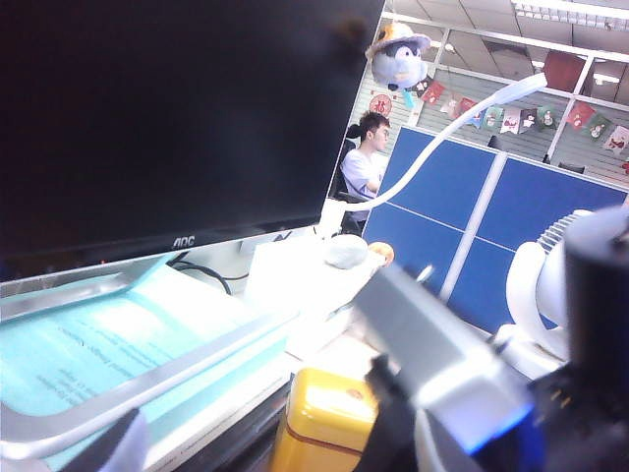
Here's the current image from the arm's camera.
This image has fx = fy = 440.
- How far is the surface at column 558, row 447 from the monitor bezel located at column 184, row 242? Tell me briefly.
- approx 27.5 centimetres
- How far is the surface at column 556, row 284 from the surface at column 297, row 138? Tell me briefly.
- approx 48.0 centimetres
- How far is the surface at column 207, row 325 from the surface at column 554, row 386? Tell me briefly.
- approx 29.6 centimetres
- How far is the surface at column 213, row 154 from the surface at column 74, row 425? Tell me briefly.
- approx 20.1 centimetres
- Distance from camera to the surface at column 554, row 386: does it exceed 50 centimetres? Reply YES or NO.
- NO
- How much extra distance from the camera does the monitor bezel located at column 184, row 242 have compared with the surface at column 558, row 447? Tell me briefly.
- Estimated 17.1 centimetres.
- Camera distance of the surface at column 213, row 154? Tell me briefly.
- About 34.4 centimetres.
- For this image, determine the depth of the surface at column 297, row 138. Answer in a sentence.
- The camera is 45.1 centimetres from the surface at column 297, row 138.
